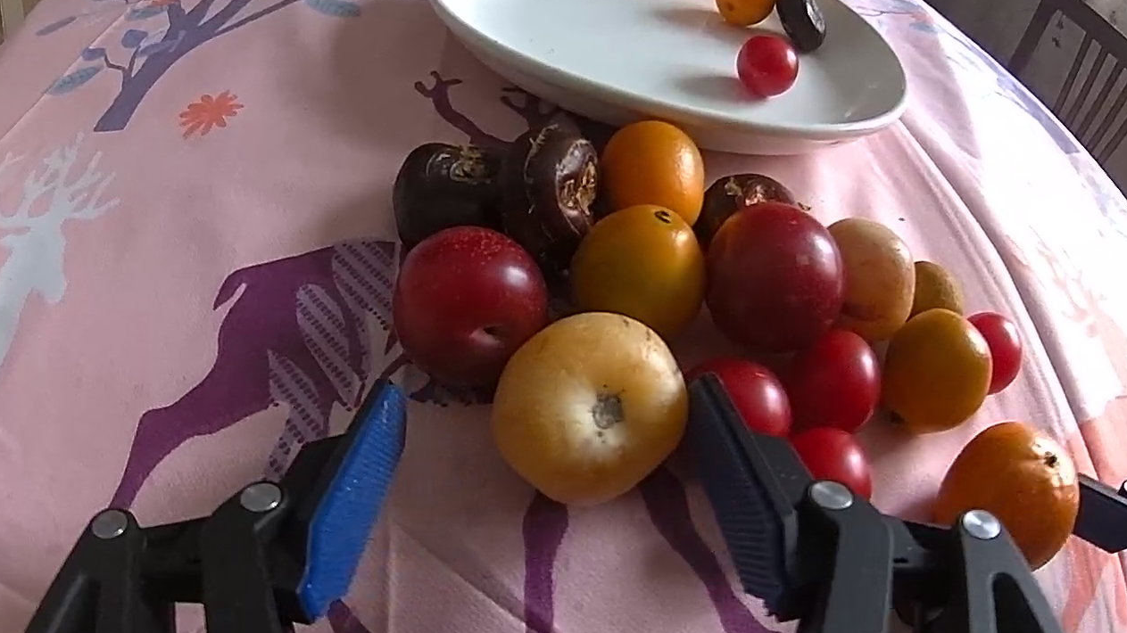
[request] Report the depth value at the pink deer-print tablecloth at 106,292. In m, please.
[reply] 0.145
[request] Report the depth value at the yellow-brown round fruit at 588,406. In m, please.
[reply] 0.107
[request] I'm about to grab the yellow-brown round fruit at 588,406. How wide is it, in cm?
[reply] 4.3
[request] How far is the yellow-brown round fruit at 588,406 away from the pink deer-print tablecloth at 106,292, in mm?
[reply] 166
